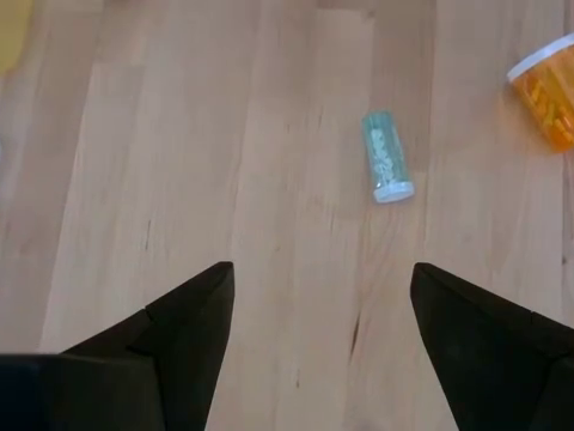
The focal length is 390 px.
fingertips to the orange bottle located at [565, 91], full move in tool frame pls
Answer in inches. 6.8 inches to the right, then 1.9 inches up, then 6.7 inches forward
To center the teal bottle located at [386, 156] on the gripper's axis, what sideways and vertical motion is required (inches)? 2.4 inches to the right, then 0.2 inches up
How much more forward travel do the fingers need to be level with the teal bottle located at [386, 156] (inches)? 7.0 inches
